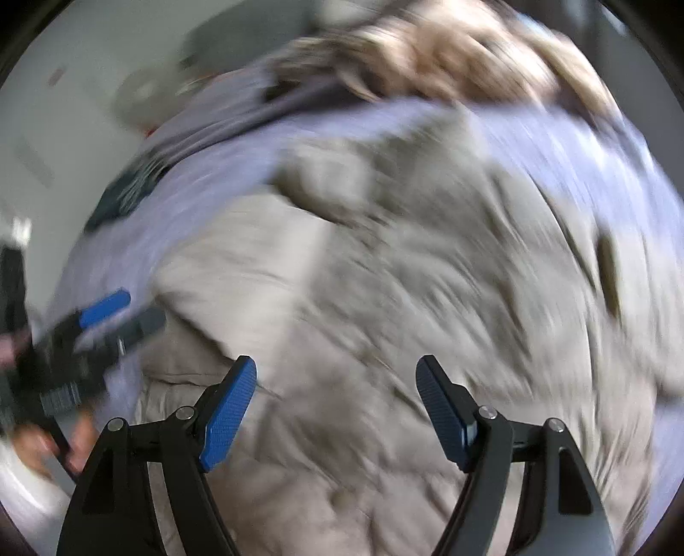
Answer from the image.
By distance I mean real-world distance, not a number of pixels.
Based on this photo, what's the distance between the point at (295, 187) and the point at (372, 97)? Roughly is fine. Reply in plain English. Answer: The real-world distance between the point at (295, 187) and the point at (372, 97) is approximately 0.31 m.
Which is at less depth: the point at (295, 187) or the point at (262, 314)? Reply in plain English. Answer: Depth-wise, of the point at (295, 187) and the point at (262, 314), the nearer is the point at (262, 314).
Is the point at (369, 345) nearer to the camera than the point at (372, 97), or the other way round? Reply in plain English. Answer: Between the point at (372, 97) and the point at (369, 345), the one more in the foreground is the point at (369, 345).
